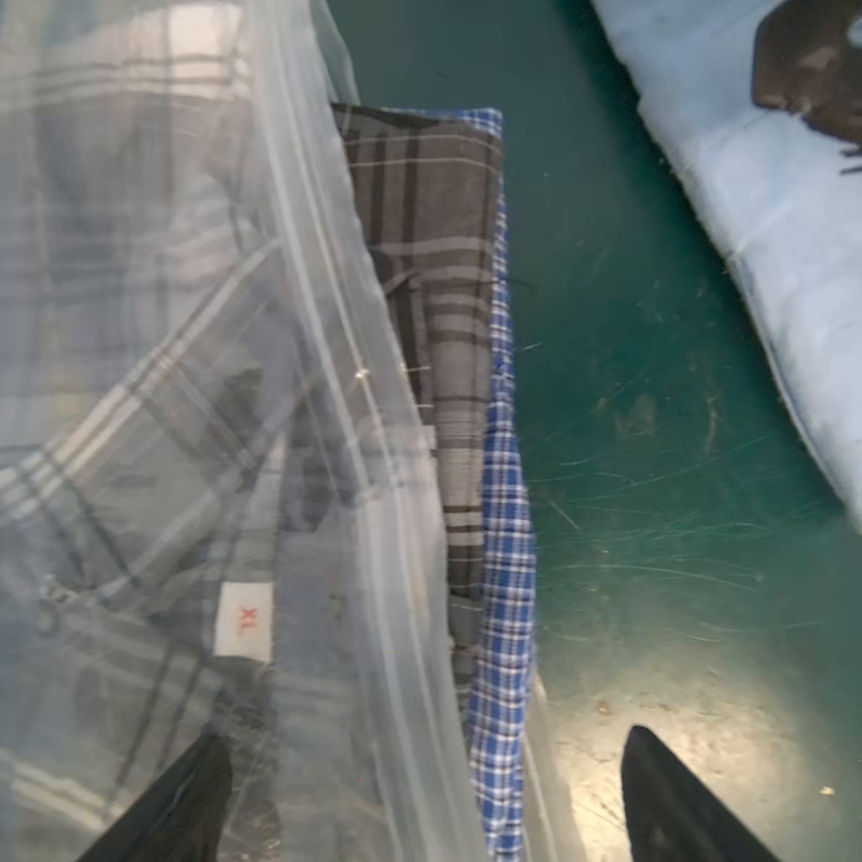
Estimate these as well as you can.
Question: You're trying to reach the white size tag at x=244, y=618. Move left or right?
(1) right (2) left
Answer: (2)

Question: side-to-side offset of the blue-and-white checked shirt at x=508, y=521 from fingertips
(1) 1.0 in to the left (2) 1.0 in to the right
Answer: (2)

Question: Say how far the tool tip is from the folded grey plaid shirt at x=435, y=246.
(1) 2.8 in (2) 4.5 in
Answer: (2)

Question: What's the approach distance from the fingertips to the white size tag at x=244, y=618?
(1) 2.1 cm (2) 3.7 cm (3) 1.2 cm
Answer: (2)

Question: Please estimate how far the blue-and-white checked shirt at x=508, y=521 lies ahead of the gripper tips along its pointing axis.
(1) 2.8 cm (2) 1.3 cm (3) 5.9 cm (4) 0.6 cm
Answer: (3)

